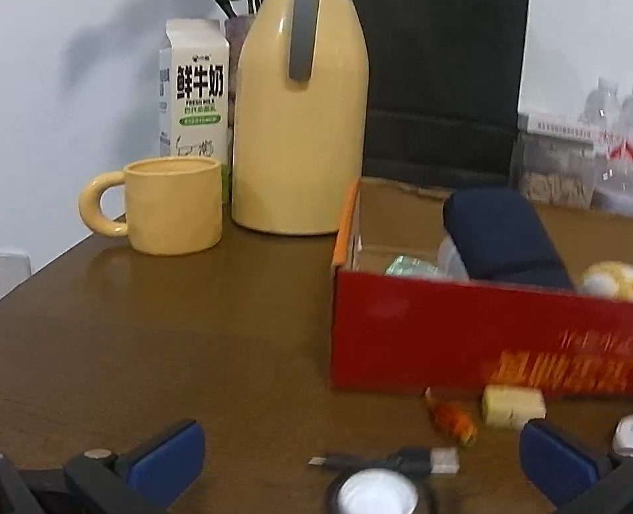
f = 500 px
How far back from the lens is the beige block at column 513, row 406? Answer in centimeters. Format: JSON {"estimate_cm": 22.8}
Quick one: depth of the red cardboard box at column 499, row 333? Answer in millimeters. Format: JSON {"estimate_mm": 231}
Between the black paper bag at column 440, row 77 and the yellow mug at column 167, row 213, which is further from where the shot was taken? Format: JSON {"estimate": "black paper bag"}
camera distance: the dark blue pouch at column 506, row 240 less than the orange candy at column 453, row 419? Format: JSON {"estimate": false}
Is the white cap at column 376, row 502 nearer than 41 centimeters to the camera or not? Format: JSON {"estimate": true}
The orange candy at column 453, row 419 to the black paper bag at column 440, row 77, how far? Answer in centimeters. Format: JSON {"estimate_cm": 46.6}
